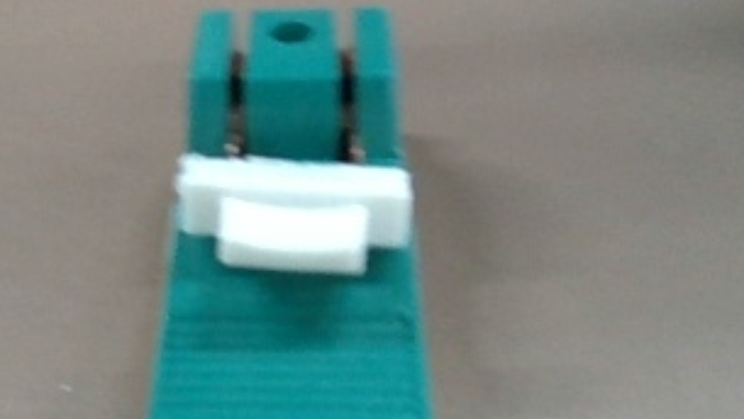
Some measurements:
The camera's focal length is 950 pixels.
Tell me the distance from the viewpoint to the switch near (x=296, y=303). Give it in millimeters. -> 160 millimeters, roughly.
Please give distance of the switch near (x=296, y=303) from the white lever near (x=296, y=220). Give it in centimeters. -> Best guess: 1.5 centimeters.
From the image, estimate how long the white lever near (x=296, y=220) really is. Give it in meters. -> It comes to about 0.041 meters.
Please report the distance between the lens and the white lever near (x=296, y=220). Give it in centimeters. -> 16.5 centimeters from the camera.
